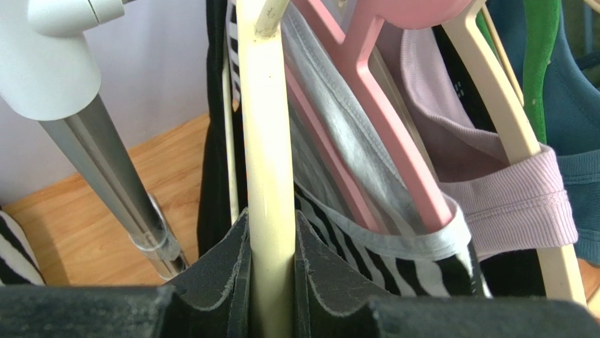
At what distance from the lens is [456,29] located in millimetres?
234

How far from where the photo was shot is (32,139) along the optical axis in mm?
521

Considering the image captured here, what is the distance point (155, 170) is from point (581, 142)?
1.923 ft

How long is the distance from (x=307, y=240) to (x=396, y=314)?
2.94 inches

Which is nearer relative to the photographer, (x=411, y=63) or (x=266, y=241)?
(x=266, y=241)

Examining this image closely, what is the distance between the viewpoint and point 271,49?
0.361 feet

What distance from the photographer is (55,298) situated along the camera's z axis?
3.1 cm

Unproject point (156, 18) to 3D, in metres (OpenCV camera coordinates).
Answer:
(-0.191, -0.199, 0.489)

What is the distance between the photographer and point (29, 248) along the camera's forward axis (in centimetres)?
50.8

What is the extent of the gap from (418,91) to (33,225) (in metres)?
0.620

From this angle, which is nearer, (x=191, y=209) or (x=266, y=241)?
(x=266, y=241)

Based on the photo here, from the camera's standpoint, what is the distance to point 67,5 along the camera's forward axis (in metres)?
0.089

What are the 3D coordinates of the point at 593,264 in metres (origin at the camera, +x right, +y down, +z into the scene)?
(0.173, 0.056, 0.233)

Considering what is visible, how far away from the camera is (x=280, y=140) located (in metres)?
0.109

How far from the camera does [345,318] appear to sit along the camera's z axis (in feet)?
0.141

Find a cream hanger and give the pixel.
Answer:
(269, 157)

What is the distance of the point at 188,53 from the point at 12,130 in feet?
0.873

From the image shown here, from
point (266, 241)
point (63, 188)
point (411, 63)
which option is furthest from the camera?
point (63, 188)
